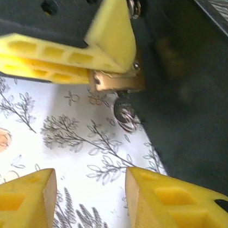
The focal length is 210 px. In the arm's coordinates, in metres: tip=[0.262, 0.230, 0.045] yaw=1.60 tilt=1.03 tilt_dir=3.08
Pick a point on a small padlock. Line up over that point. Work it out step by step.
Small padlock: pixel (117, 81)
Spot straight below the gripper: (83, 190)
Offset right in the image ~ 0.011 m
Offset up in the image ~ 0.042 m
Image right, in the arm's axes = (cos(yaw), sin(yaw)) = (cos(1.60), sin(1.60)) = (-0.029, 1.000)
Image up, in the arm's axes = (-sin(yaw), cos(yaw)) = (-1.000, -0.029)
Move = offset right * image right + offset up * image up = 0.011 * (-0.029, 1.000) + 0.042 * (-1.000, -0.029) = (-0.042, 0.010) m
Target = tip + move = (0.262, 0.230) + (-0.042, 0.010) = (0.220, 0.240) m
Distance to move = sqrt((-0.042)**2 + 0.010**2) = 0.043 m
Lined up before moving (within 0.02 m)? 0.043 >= 0.02, so no
